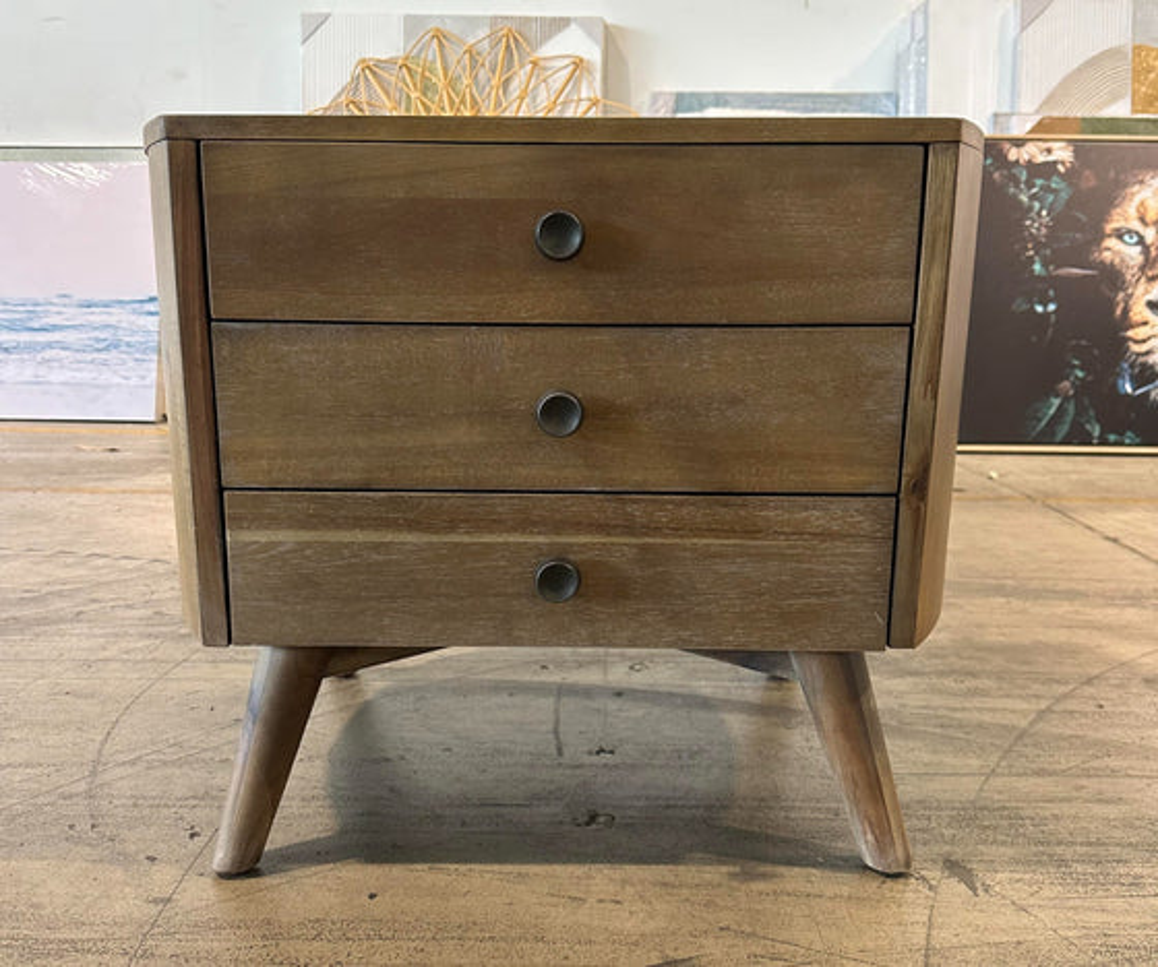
Could you tell me how long the gold wire sculpture is in the real world? In metres, please.
0.647

how far the gold wire sculpture at (472, 81) from the middle drawer at (592, 379)
In metres, please.
2.193

From end to end, how long is the wooden bedside table? In metres, please.
0.547

Give me the range from the camera to the wooden bedside table. In metres, please.
1.043

Longest visible extent of the top drawer at (619, 203)? In metres, please.
0.481

how long is the bottom drawer at (604, 548)
In metres, please.
0.463

